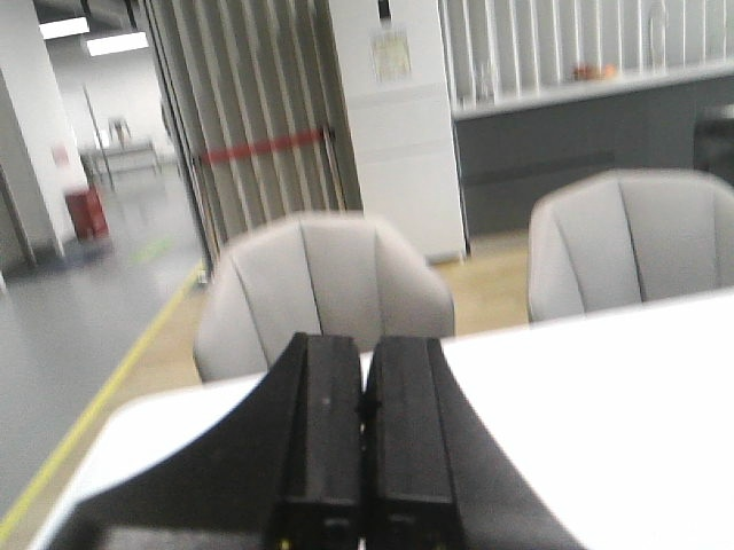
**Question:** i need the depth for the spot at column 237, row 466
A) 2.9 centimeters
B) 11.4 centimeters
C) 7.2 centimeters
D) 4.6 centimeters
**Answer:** C

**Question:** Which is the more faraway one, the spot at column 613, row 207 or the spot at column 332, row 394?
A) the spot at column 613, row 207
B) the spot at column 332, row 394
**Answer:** A

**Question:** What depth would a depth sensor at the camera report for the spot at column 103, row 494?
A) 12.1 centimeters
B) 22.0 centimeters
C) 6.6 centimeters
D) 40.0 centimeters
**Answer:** C

